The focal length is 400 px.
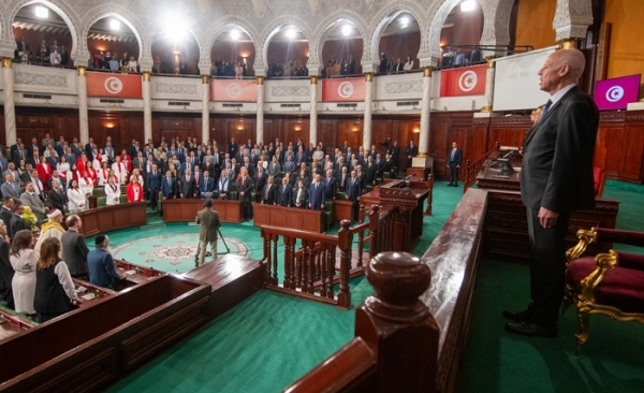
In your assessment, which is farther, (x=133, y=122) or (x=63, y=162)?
(x=133, y=122)

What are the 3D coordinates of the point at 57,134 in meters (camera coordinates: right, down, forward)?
(-11.23, -2.62, 16.84)

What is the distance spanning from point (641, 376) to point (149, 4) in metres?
19.6

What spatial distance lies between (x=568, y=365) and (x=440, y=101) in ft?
49.2

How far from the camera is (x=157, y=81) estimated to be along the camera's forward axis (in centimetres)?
1791

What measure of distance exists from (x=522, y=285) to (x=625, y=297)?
3.90ft

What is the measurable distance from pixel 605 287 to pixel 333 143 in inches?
689

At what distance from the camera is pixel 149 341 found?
295cm

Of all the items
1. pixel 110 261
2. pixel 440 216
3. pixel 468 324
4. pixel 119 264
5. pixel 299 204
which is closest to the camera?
pixel 468 324

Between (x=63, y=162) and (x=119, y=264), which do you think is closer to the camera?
(x=119, y=264)

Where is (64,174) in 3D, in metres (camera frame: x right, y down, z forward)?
(-7.32, -0.63, 11.30)

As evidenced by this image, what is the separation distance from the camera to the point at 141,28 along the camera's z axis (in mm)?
16859

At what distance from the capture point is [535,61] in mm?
12062

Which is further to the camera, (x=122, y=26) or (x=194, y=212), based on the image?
(x=122, y=26)

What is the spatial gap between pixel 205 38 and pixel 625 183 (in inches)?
655

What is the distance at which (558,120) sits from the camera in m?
2.13

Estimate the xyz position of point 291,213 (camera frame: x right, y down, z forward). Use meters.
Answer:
(-0.77, 0.42, 9.99)

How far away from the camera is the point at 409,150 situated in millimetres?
16125

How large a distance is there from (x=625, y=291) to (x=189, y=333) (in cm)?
303

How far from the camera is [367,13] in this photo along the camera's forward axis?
16.5 meters

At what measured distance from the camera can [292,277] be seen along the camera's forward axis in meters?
4.36

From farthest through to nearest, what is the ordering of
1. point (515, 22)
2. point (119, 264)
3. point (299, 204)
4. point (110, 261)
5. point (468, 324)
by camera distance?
point (515, 22)
point (299, 204)
point (119, 264)
point (110, 261)
point (468, 324)

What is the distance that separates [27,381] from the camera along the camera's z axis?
2.21 meters
